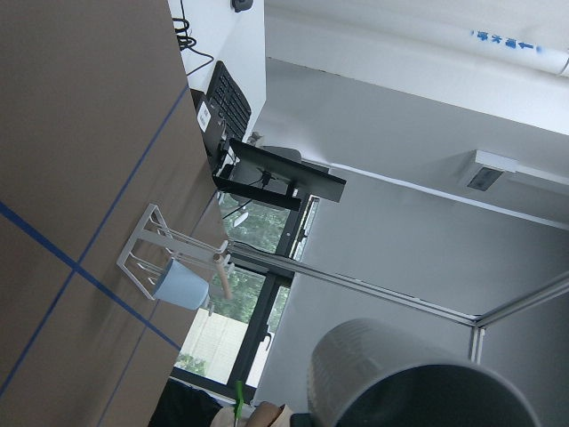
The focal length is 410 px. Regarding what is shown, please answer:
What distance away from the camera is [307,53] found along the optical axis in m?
2.376

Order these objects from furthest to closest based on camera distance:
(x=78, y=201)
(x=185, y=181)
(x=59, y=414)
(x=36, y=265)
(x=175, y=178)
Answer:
(x=185, y=181) → (x=175, y=178) → (x=59, y=414) → (x=78, y=201) → (x=36, y=265)

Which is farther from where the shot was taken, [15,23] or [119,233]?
[119,233]

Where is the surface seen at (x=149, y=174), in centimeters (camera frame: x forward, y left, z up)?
(76.0, 24.8, 7.6)

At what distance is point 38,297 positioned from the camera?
1.818ft

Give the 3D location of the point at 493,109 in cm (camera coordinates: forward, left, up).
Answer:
(223.8, -113.3, 57.5)

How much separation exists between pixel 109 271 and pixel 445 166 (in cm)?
245.6

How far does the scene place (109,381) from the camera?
33.88 inches

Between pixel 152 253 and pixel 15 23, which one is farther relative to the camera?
pixel 152 253

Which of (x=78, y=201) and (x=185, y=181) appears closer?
(x=78, y=201)

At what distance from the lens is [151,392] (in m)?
1.168

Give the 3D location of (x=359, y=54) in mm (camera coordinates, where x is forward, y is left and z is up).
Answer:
(2371, -428, 925)

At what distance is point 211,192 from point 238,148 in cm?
15.4

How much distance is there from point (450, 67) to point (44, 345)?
2.387m

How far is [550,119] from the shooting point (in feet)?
7.249

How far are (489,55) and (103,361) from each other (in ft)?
7.949

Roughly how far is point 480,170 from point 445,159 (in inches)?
8.94

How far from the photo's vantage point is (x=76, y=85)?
19.96 inches

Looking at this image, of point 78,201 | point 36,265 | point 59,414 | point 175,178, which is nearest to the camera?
point 36,265

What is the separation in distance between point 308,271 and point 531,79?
181.6 cm

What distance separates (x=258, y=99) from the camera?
168.7 centimetres

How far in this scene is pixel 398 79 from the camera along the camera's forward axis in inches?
90.97

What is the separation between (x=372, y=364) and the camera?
0.189 m
